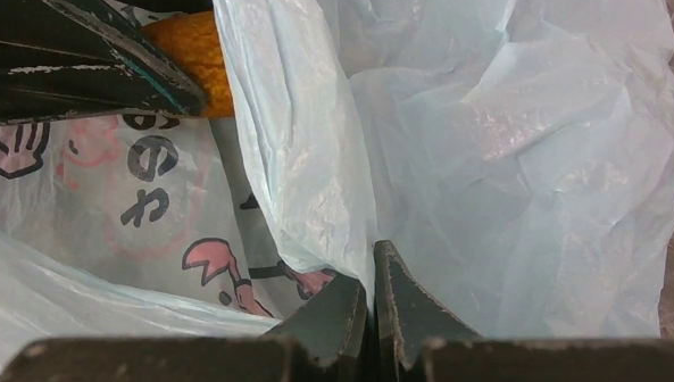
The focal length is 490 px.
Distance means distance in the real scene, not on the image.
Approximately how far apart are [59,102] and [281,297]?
0.11 m

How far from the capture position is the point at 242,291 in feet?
0.66

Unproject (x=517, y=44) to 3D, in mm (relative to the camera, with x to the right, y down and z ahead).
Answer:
(77, -62, 202)

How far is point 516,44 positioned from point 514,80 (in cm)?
1.5

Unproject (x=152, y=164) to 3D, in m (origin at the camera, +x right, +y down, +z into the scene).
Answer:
(-0.078, -0.011, 0.218)

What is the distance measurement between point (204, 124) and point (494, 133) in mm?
126

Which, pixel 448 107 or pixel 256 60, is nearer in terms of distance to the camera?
pixel 256 60

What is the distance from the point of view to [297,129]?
129mm

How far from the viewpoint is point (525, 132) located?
0.20 m

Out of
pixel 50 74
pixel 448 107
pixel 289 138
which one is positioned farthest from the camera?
pixel 448 107

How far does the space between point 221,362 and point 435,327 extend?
54 millimetres

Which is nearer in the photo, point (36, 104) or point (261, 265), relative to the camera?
point (36, 104)

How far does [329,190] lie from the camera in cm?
12.3

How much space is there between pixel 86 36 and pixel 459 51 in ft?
0.48

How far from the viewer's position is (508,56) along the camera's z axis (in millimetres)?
203

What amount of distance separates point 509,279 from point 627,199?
5.7 centimetres

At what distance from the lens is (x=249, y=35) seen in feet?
0.44

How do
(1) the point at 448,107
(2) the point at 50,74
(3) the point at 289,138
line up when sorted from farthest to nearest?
1. (1) the point at 448,107
2. (2) the point at 50,74
3. (3) the point at 289,138

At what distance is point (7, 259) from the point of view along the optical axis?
0.630 feet

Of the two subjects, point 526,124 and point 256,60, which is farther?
point 526,124

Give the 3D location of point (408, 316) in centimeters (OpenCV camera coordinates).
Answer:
(1.3, 2.2, 8.6)

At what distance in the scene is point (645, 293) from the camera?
19.9cm

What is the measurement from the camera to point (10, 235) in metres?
0.22
